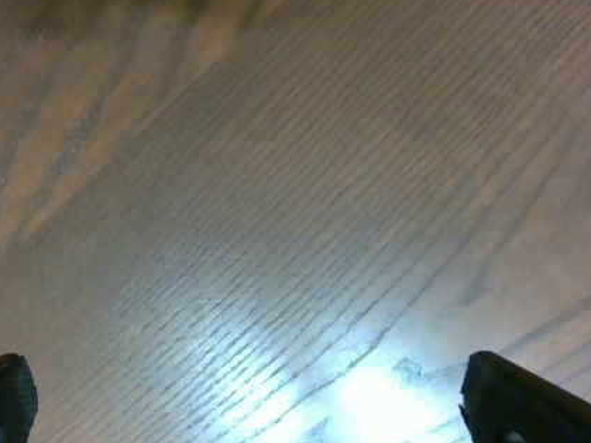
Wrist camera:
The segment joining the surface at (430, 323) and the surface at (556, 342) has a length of 0.072 m.
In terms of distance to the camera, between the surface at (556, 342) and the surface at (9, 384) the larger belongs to the surface at (556, 342).
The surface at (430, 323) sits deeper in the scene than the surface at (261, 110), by 0.038 m.
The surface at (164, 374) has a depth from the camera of 0.237 m.
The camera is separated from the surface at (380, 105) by 0.223 m.
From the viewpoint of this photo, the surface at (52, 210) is 0.211 m away.
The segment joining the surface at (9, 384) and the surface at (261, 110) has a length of 0.163 m.
